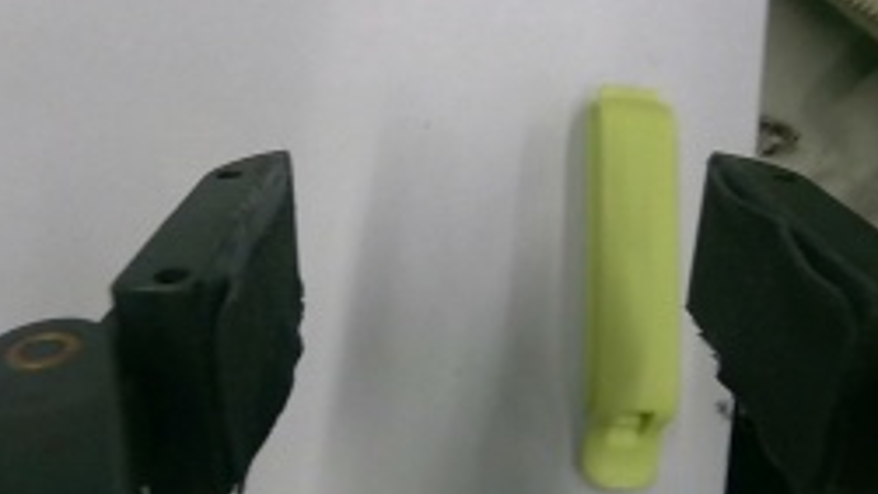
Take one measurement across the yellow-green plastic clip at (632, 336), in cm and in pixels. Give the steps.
Physical size ≈ 6.8 cm
Opposite edges: (629, 489), (637, 89)
Size in pixels = √((637 − 629)² + (489 − 89)²) = 400 px
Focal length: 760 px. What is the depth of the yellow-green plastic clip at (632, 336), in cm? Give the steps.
Distance = focal length × physical size / size in pixels = 760 × 6.8 / 400 = 12.9 cm
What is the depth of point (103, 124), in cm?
12.7
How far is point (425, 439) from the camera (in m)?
0.127
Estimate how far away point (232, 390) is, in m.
0.077
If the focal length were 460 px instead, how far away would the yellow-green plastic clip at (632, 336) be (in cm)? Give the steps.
Distance = focal length × physical size / size in pixels = 460 × 6.8 / 400 = 7.8 cm
